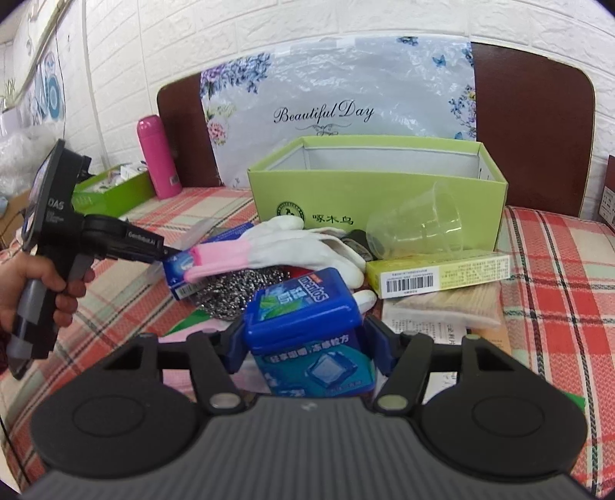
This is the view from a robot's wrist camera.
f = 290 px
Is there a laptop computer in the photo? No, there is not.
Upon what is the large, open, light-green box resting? The light-green box is resting on the table covered with a plaid cloth.
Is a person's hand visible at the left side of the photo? Yes, it is.
Estimate the true distance between the white-and-pink glove at (292,246) and the steel scourer at (238,289). No need to be exact. Roughly 55 mm in a straight line.
What is the true 3D distance from the yellow-green carton at (442,271) to the blue mint box at (304,308)? No need to be exact. I get 136 mm.
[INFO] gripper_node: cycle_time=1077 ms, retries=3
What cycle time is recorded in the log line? The recorded cycle time is 1077 ms.
If I'm looking through this camera, how far away is the open light-green box at (384,192)? No need to be exact. The camera is 274 mm from the open light-green box at (384,192).
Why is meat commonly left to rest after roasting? Resting allows the juices to redistribute, so that the meat remains moist when it is carved.
